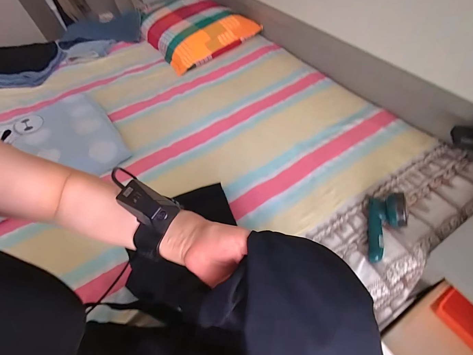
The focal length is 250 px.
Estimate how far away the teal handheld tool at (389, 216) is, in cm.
52.3
